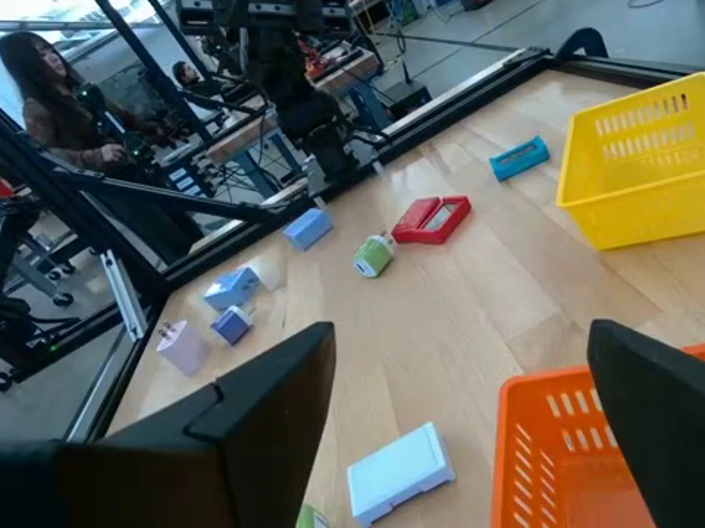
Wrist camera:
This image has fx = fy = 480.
To make the pale blue block at pixel 406,468 as far from the camera as the digital display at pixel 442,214, which way would the pale blue block at pixel 406,468 need to move, toward the camera or away from the camera?
Answer:
away from the camera
Turn the image a quarter turn anticlockwise: which of the pale blue block at pixel 406,468 or the digital display is then nearer the left-hand edge?
Answer:
the digital display
If the digital display and the pale blue block at pixel 406,468 were slid sideways until both sat on one line of sight from the camera, which would block the view of the other, the digital display or the pale blue block at pixel 406,468?
Answer:
the pale blue block
